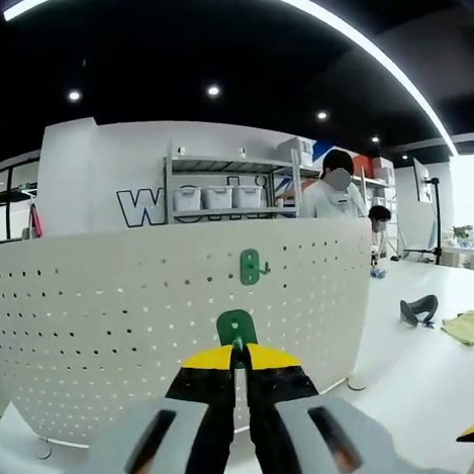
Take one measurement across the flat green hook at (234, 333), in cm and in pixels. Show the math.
Physical size ≈ 2.5 cm
Endpoints: (218, 337), (255, 329)
Size in pixels = √((255 - 218)² + (337 - 329)²) = 38 px
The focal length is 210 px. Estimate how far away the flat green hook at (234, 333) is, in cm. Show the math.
Depth = focal length · physical size / size in pixels = 210 · 2.5 / 38 = 13.8 cm
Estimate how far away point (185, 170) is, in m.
2.359
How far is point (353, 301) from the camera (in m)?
0.350
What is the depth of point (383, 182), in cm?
330.7
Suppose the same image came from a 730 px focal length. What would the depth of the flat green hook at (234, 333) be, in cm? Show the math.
Depth = focal length · physical size / size in pixels = 730 · 2.5 / 38 = 48.0 cm
